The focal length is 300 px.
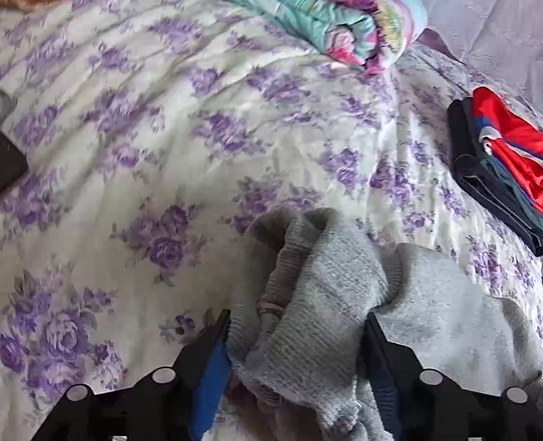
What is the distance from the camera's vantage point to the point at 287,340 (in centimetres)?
10.2

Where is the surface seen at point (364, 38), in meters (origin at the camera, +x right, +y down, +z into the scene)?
(0.122, -0.257, 0.353)

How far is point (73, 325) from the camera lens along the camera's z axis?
12.3cm

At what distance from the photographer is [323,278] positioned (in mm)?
117

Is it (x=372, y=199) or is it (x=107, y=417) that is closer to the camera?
(x=107, y=417)

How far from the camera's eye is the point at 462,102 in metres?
0.44

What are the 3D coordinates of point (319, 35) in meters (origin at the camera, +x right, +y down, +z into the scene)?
(0.061, -0.262, 0.367)

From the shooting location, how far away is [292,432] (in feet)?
0.35

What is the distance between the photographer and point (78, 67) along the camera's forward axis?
217mm

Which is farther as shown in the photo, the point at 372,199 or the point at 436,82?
the point at 436,82

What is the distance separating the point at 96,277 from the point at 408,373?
0.15 metres

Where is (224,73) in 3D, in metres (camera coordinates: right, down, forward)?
(-0.049, -0.147, 0.274)

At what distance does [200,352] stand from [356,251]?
0.08 meters

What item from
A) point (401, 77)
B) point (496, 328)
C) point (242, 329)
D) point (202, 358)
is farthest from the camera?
point (401, 77)

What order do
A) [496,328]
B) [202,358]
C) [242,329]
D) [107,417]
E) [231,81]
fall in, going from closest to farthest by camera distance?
[107,417] → [202,358] → [242,329] → [496,328] → [231,81]

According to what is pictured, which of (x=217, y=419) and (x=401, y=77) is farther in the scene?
(x=401, y=77)

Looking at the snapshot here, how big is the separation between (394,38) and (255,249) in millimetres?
374

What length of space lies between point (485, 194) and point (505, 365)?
0.25 metres

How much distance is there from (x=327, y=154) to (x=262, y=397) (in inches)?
7.95

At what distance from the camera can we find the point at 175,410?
0.216 ft

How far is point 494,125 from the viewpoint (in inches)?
14.30

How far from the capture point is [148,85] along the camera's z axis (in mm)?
232

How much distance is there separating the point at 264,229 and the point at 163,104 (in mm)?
148
